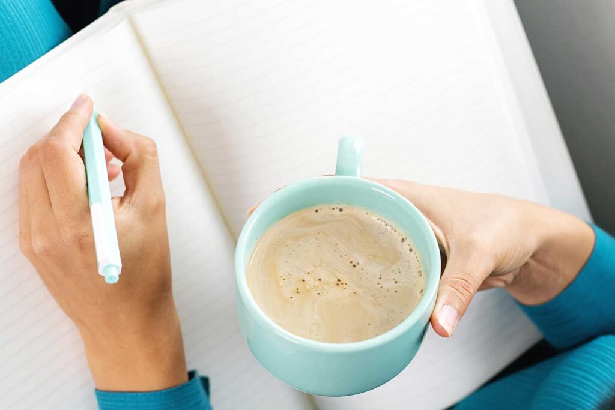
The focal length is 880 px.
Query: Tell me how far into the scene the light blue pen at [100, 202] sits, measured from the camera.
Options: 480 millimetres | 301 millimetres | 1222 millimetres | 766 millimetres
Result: 480 millimetres
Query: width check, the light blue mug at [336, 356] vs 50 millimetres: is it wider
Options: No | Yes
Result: Yes
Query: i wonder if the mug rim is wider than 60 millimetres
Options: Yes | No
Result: Yes
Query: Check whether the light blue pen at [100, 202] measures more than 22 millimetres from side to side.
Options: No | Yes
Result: No
